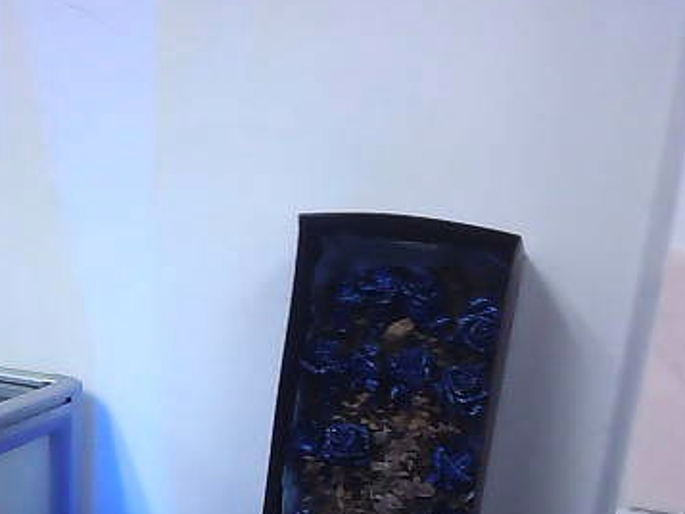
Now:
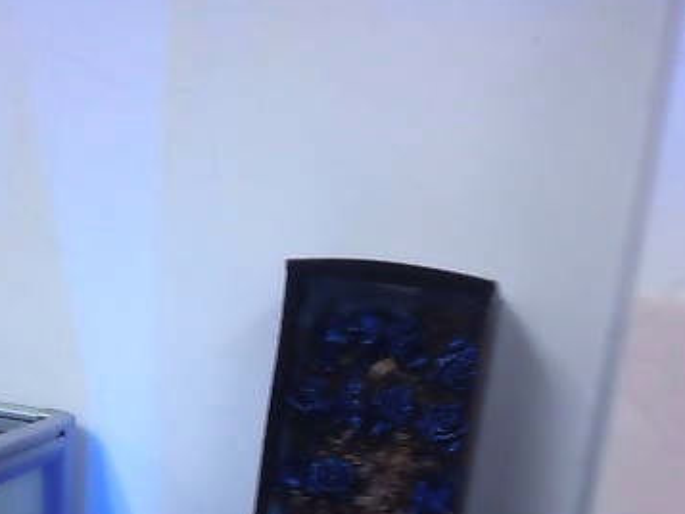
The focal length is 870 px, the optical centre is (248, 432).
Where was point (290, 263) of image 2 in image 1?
[303, 218]
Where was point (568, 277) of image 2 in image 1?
[597, 231]
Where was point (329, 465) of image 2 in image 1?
[343, 430]
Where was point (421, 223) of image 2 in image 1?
[441, 175]
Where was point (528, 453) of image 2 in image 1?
[552, 417]
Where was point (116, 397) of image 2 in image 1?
[123, 362]
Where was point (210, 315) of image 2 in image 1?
[219, 275]
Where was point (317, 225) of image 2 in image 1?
[331, 179]
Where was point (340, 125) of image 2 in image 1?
[356, 71]
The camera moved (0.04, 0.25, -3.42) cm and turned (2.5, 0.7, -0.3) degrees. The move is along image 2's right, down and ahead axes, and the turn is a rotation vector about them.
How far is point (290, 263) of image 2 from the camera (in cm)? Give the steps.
In image 1: (303, 218)
Lens distortion: small
Corrected for the turn = (303, 218) rotated by (-2.5, -0.7, 0.3) degrees = (293, 258)
Disparity in y = 258 - 263 = -5 px, too small to triangulate
Depth by eye ≈ 88.7 cm
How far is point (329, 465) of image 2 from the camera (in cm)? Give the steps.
In image 1: (343, 430)
Lens distortion: small
Corrected for the turn = (343, 430) rotated by (-2.5, -0.7, 0.3) degrees = (332, 468)
Disparity in x = 332 - 329 = 3 px, too small to triangulate
Depth by eye ≈ 93.0 cm
